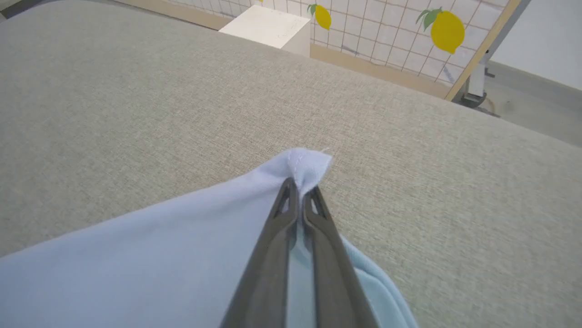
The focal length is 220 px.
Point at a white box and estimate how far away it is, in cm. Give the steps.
Pixel: (268, 27)
Endpoints: (236, 17), (309, 38)
Span in the image = sqrt((309 - 236)**2 + (38 - 17)**2) = 76 px
True span ~ 25.0 cm
Depth = focal length * true span / span in the image = 220 * 25.0 / 76 = 72.4 cm
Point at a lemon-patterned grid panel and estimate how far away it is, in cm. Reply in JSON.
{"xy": [408, 32], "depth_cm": 58.4}
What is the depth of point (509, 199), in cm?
15.0
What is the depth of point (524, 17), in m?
0.562
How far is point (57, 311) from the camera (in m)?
0.113
